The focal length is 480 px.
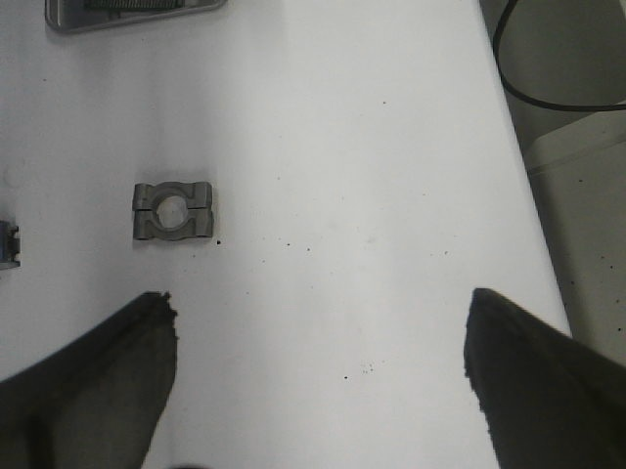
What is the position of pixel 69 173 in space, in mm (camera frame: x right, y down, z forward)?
(-176, -28, 349)

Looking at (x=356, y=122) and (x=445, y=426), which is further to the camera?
(x=356, y=122)

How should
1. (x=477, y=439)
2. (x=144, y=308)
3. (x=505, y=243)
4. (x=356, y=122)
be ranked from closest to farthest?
(x=144, y=308), (x=477, y=439), (x=505, y=243), (x=356, y=122)

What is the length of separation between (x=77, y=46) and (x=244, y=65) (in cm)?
13.2

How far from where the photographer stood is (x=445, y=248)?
1.031 ft

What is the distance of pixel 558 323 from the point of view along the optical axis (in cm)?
29.9

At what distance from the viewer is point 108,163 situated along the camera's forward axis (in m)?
0.348

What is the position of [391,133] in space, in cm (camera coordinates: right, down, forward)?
(5.5, -5.6, 33.6)

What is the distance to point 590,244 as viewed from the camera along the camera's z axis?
2.109 feet

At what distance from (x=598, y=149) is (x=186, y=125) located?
59.2 centimetres

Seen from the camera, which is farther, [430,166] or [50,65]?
[50,65]

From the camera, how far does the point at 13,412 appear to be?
0.208ft

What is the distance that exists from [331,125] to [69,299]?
0.215 metres

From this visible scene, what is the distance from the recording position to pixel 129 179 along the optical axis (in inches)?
13.54

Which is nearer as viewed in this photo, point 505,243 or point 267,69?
point 505,243

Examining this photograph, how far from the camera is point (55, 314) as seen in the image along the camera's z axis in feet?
1.066

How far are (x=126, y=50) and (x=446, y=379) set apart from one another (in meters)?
0.327

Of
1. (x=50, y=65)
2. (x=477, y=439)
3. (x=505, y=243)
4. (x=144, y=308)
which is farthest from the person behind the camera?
(x=50, y=65)

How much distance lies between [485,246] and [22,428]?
291mm

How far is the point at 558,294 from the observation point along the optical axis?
0.304 m

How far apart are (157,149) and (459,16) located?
240 mm

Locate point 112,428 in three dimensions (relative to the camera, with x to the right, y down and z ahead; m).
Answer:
(-0.034, 0.037, 0.083)

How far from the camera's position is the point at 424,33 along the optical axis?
352mm
